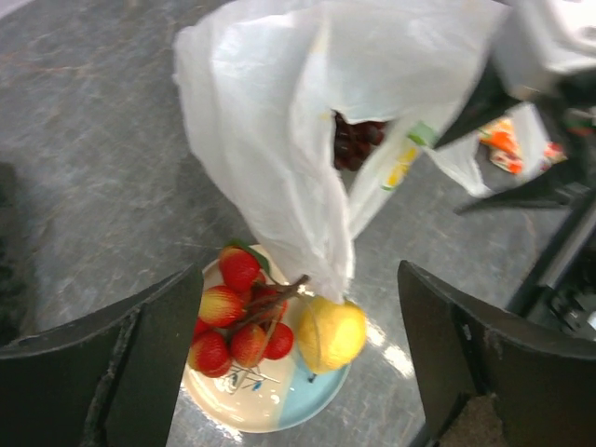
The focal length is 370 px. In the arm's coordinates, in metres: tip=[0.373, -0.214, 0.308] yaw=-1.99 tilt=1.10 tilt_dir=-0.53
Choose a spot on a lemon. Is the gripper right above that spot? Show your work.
Lemon: at (340, 321)
Going straight down, the gripper lands at: (255, 288)
Gap right in the image ≈ 0.089 m
Gap up in the image ≈ -0.032 m
Image right, in the arm's axes = (cos(yaw), sin(yaw)) = (cos(-1.99), sin(-1.99)) = (-0.407, -0.913)
Image up, in the arm's axes = (-sin(yaw), cos(yaw)) = (0.913, -0.407)
Move = gap right · image right + gap up · image up = 0.089 · (-0.407, -0.913) + (-0.032) · (0.913, -0.407) = (-0.065, -0.068) m
Goal = tip + move = (0.373, -0.214) + (-0.065, -0.068) = (0.308, -0.282) m
Distance to move = √((-0.065)² + (-0.068)²) = 0.094 m
Lined up (within 0.02 m)? 0.094 ≥ 0.02, so no
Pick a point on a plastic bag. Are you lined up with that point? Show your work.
Plastic bag: at (265, 67)
Going straight down, the gripper lands at: (255, 288)
Gap right in the image ≈ -0.001 m
Gap up in the image ≈ 0.200 m
Image right, in the arm's axes = (cos(yaw), sin(yaw)) = (cos(-1.99), sin(-1.99)) = (-0.407, -0.913)
Image up, in the arm's axes = (-sin(yaw), cos(yaw)) = (0.913, -0.407)
Move = gap right · image right + gap up · image up = -0.001 · (-0.407, -0.913) + 0.200 · (0.913, -0.407) = (0.183, -0.080) m
Goal = tip + move = (0.373, -0.214) + (0.183, -0.080) = (0.556, -0.294) m
Distance to move = √(0.183² + (-0.080)²) = 0.200 m
Lined up (within 0.02 m)? 0.200 ≥ 0.02, so no
